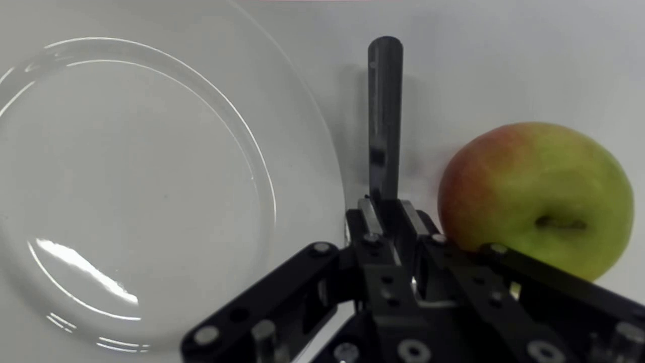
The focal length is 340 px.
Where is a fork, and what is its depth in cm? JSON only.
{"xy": [385, 106], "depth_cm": 16.2}
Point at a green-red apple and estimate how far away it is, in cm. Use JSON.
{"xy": [529, 186], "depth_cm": 12.3}
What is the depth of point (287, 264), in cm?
11.2
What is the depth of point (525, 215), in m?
0.125
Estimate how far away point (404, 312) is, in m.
0.081
